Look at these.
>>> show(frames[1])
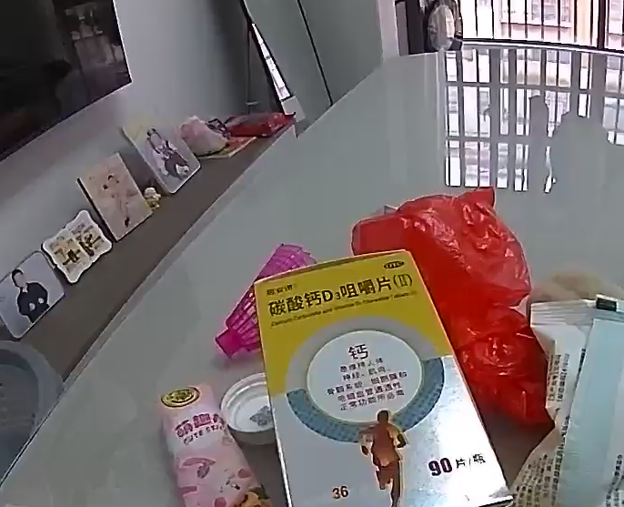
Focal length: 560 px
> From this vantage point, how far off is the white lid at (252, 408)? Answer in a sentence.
The white lid at (252, 408) has a depth from the camera of 274mm.
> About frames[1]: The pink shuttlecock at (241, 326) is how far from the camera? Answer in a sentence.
The distance from the camera to the pink shuttlecock at (241, 326) is 305mm.
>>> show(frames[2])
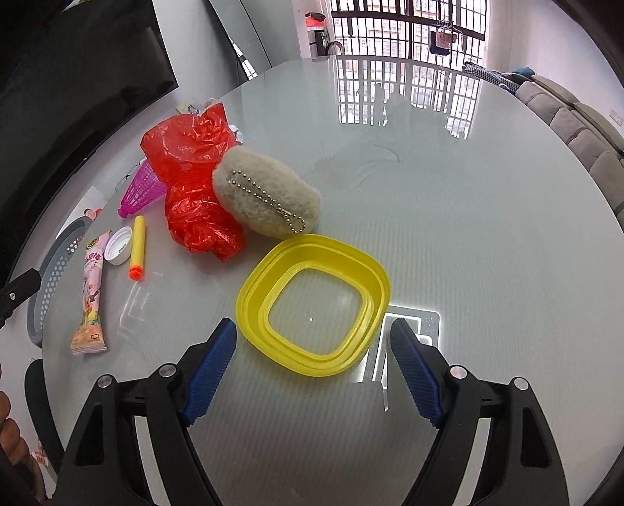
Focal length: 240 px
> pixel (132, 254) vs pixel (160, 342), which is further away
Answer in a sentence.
Given pixel (132, 254) and pixel (160, 342), the farther one from the lens is pixel (132, 254).
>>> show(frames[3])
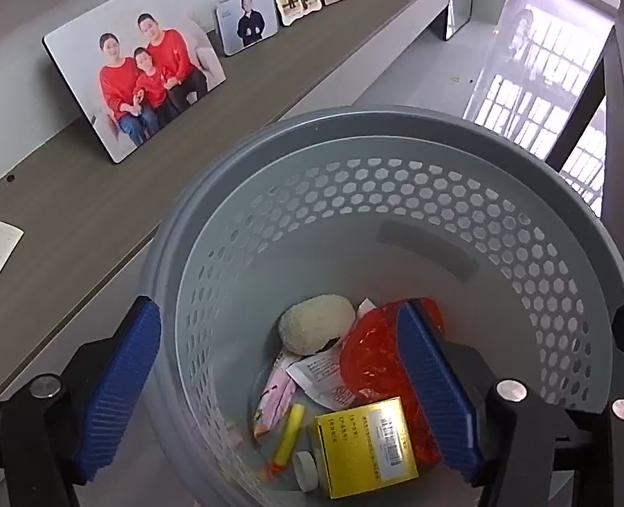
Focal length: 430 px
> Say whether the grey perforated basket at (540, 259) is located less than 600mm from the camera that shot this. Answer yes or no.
Yes.
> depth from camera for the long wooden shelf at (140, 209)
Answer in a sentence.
The long wooden shelf at (140, 209) has a depth from the camera of 594mm.
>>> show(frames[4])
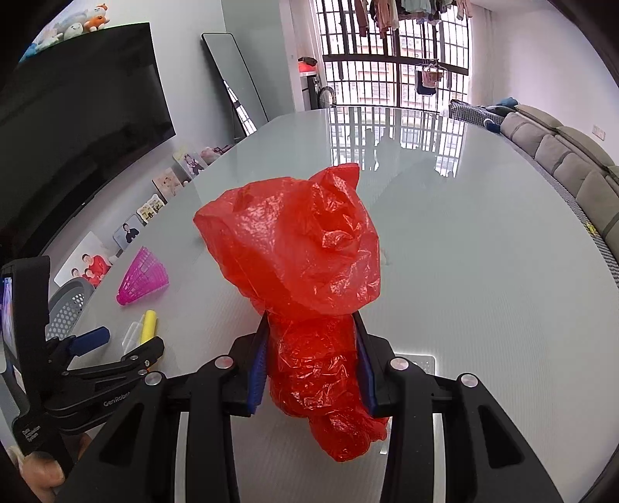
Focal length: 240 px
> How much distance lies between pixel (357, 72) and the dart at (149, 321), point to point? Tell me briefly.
distance from pixel (357, 72) to the dart at (149, 321) is roughly 4006mm
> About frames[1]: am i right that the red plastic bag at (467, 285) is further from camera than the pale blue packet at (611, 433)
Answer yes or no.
Yes.
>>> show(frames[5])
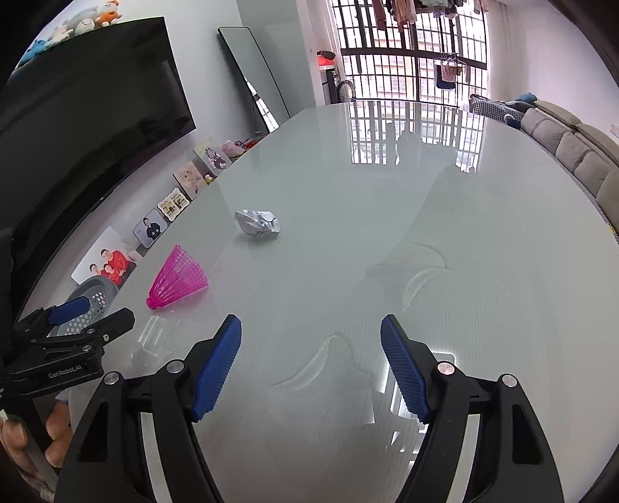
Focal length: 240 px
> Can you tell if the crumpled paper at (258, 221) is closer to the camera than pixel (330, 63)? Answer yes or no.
Yes.
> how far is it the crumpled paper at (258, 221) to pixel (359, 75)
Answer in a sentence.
In the real scene, the crumpled paper at (258, 221) and pixel (359, 75) are separated by 3855mm, point to point.
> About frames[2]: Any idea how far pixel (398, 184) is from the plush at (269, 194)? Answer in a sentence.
The distance of pixel (398, 184) from the plush at (269, 194) is about 119mm.
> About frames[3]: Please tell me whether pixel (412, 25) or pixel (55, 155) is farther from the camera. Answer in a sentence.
Ranking pixel (412, 25) and pixel (55, 155) by depth, the farther comes out as pixel (412, 25).
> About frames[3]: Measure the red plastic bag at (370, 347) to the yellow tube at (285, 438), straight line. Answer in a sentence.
Measured in 3D, the distance from the red plastic bag at (370, 347) to the yellow tube at (285, 438) is 118mm.
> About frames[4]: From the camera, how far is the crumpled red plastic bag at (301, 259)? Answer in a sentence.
The photo places the crumpled red plastic bag at (301, 259) at a depth of 86mm.
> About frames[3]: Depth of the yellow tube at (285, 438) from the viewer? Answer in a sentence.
The yellow tube at (285, 438) lies at roughly 368mm from the camera.
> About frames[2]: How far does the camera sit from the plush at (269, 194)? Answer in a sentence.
The plush at (269, 194) has a depth from the camera of 114mm.
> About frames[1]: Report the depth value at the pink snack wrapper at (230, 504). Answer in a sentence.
From where the picture was taken, the pink snack wrapper at (230, 504) is about 208mm away.
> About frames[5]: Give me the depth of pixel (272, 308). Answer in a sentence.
Relative to the camera, pixel (272, 308) sits at a depth of 199mm.
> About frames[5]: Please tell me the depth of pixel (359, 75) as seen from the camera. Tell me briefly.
The camera sees pixel (359, 75) at a depth of 2728mm.
